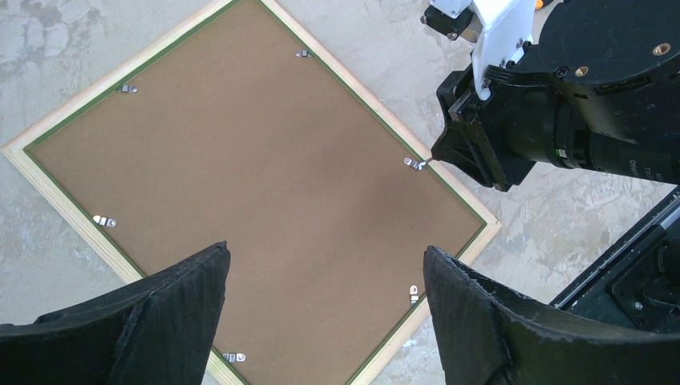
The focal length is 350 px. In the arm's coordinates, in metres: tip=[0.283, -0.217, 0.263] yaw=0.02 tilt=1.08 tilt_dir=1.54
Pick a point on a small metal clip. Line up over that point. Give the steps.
Small metal clip: pixel (416, 164)
Going straight down, the gripper lands at: (310, 268)
Gap right in the image ~ 0.122 m
Gap up in the image ~ 0.123 m
Image right, in the arm's axes = (cos(yaw), sin(yaw)) = (cos(0.02), sin(0.02)) = (1.000, 0.020)
Image up, in the arm's axes = (-sin(yaw), cos(yaw)) = (-0.020, 1.000)
Move = gap right * image right + gap up * image up = 0.122 * (1.000, 0.020) + 0.123 * (-0.020, 1.000) = (0.120, 0.125) m
Goal = tip + move = (0.283, -0.217) + (0.120, 0.125) = (0.403, -0.092) m
Distance to move = sqrt(0.120**2 + 0.125**2) = 0.173 m
Lined up before the move (within 0.02 m)? 0.173 >= 0.02, so no
